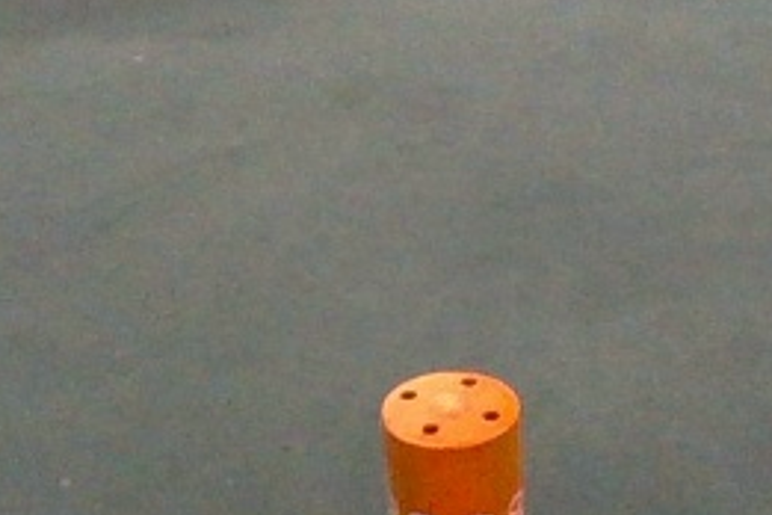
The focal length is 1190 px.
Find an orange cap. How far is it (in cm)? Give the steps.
Pixel: (454, 421)
Opposite edges: (391, 504), (522, 499)
Span in pixels = sqrt((522 - 391)**2 + (504 - 499)**2) = 131 px
Actual span ~ 4.1 cm
Depth = focal length * actual span / span in pixels = 1190 * 4.1 / 131 = 37.2 cm
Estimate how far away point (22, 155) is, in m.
0.81
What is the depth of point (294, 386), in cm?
53.8
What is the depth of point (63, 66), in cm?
100.1
